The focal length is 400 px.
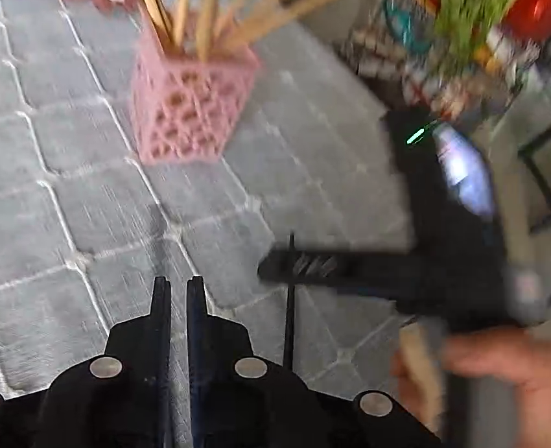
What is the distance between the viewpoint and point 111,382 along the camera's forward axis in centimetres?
7.2

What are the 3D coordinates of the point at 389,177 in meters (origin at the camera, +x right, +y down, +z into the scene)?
(0.120, -0.045, 0.405)

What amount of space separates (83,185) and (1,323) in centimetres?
11.4

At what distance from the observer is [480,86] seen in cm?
58.9

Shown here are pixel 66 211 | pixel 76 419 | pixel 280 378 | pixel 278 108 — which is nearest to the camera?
pixel 76 419

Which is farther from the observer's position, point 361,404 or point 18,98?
point 18,98

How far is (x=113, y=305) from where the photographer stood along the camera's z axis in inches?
8.80

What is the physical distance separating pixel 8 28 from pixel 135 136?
0.192 m

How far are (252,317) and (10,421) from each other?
20.7cm

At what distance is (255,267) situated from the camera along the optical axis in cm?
28.2

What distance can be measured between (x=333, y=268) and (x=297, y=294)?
14.3 cm

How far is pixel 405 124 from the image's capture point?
0.503 feet

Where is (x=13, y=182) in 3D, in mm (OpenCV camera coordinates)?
(-178, -27, 230)

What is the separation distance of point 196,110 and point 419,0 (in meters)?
0.498

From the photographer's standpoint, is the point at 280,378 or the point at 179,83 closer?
the point at 280,378

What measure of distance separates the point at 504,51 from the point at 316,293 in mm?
528

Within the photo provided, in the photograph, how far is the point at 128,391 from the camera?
73 mm

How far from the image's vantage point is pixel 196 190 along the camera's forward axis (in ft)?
0.969

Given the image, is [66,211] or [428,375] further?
[66,211]

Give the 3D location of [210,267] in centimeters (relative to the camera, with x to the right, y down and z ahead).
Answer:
(-4.3, 2.9, 26.7)

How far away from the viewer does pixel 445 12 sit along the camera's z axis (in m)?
0.448

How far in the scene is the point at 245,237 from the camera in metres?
0.293

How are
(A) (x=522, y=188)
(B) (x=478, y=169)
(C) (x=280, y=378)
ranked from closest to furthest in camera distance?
(C) (x=280, y=378) → (B) (x=478, y=169) → (A) (x=522, y=188)
